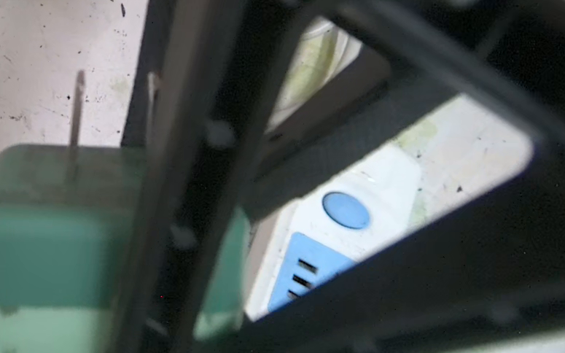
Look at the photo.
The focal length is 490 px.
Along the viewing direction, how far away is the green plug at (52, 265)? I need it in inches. 2.6
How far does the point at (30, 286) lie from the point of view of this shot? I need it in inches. 2.6
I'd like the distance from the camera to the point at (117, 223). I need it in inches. 2.7
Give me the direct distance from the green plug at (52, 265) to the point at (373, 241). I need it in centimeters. 19.2
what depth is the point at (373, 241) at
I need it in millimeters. 246
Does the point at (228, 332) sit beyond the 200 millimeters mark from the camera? No
